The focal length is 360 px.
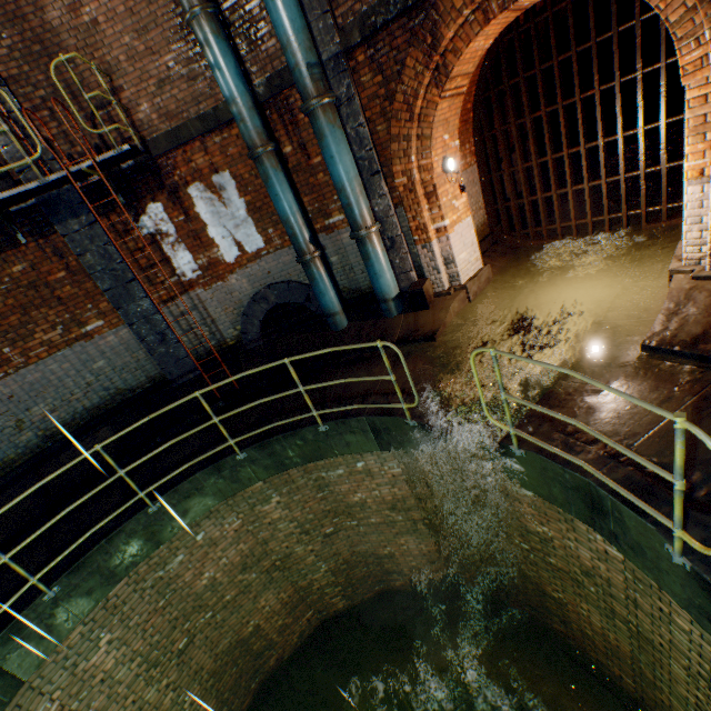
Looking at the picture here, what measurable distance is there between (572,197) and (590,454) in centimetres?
649

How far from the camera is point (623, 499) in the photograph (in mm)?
2875

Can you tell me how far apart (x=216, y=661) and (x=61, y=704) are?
2.45 metres

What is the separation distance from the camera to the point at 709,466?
2846 mm

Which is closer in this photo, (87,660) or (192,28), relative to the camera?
(87,660)

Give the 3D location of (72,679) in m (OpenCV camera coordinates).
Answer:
(-3.95, 4.53, 4.97)

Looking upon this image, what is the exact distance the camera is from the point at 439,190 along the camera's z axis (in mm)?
6371

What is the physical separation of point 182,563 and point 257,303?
5155mm

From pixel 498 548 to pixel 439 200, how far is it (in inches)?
241

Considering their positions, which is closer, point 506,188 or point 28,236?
point 28,236

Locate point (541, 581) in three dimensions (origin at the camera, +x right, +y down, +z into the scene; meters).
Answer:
(2.98, 3.62, 5.69)

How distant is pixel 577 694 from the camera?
7105 mm

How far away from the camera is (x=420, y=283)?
702cm

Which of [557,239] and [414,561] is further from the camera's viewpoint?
[557,239]

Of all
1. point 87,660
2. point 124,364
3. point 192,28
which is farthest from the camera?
point 124,364

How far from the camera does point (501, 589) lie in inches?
266

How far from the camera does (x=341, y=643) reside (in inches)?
333

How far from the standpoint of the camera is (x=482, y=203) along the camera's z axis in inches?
341

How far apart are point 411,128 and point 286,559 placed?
8.22 metres

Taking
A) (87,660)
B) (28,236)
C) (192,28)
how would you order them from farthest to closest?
(28,236)
(192,28)
(87,660)

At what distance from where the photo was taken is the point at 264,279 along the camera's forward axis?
800 centimetres

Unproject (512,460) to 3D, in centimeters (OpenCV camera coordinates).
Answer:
(174, 116, 393)

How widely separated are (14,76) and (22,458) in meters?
6.84
